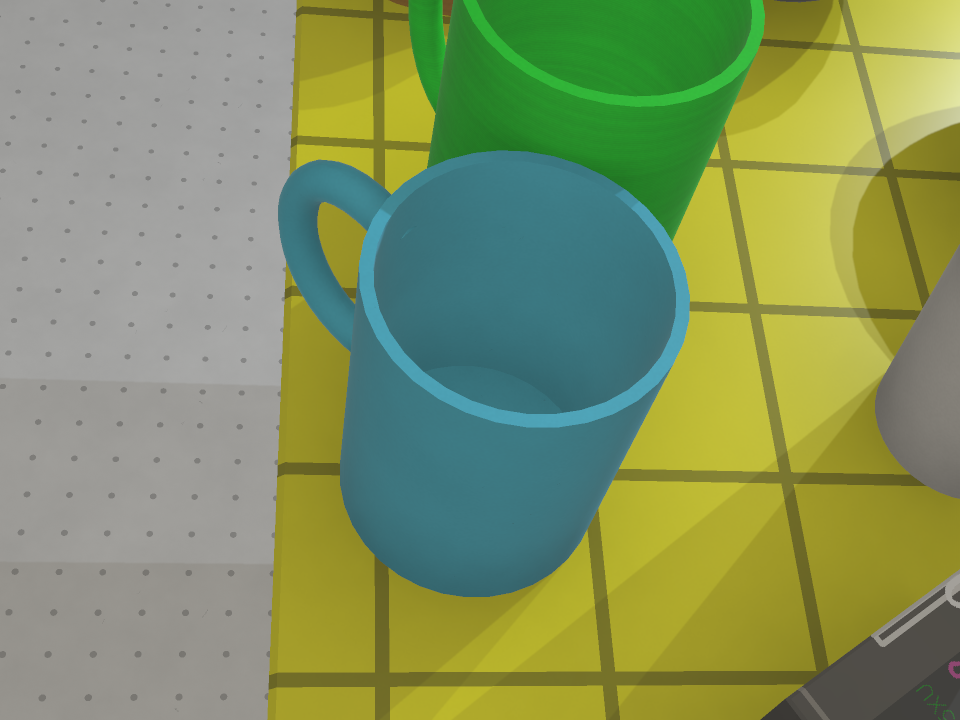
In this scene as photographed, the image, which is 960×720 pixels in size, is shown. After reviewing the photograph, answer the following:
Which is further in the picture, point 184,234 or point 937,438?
point 184,234

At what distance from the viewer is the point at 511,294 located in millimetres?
323

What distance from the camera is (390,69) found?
1.360 feet

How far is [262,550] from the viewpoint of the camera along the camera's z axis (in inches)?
44.30

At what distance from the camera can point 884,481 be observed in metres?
0.358

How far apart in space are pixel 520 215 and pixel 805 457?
12.2cm

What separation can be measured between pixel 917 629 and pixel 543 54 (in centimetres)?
17.8

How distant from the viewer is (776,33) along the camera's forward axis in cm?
44.9

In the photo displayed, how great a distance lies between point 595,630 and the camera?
323mm

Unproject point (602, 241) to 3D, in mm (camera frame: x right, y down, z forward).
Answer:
(28, -28, 291)

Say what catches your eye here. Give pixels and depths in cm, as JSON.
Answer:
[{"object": "mug", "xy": [498, 329], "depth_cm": 33.7}]

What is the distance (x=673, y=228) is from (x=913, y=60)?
0.181 metres

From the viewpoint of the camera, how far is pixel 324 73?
410 millimetres

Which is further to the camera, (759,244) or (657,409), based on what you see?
(759,244)

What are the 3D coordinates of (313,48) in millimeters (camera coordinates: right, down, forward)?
(-55, -103, 415)

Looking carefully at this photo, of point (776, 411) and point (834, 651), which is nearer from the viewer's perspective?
point (834, 651)

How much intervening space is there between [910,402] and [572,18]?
14.0 cm

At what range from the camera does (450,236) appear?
0.298 meters
